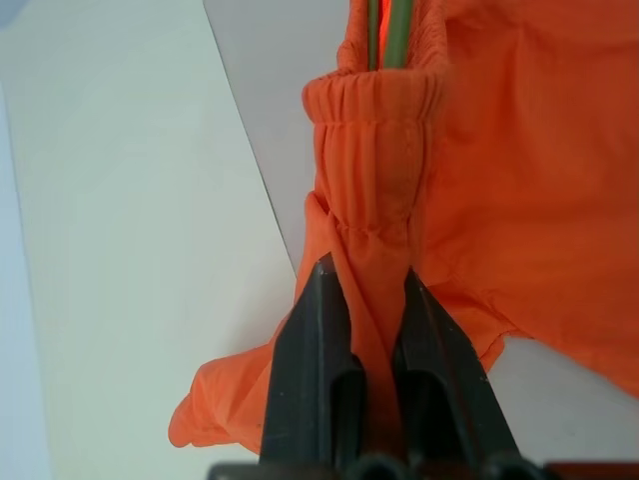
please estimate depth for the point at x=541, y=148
I'd say 22.2cm.
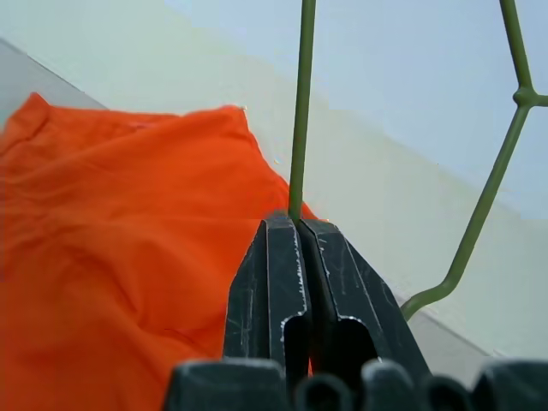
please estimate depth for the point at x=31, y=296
I'd say 20.2cm.
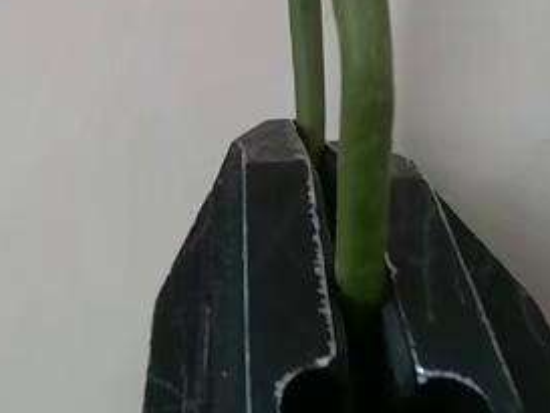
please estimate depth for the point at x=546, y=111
I'd say 10.9cm.
